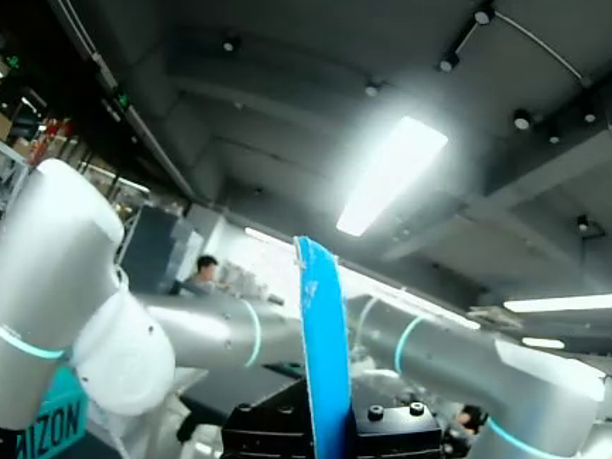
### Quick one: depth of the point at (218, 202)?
510 centimeters.

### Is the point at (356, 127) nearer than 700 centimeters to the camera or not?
Yes.

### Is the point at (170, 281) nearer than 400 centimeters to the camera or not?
Yes.

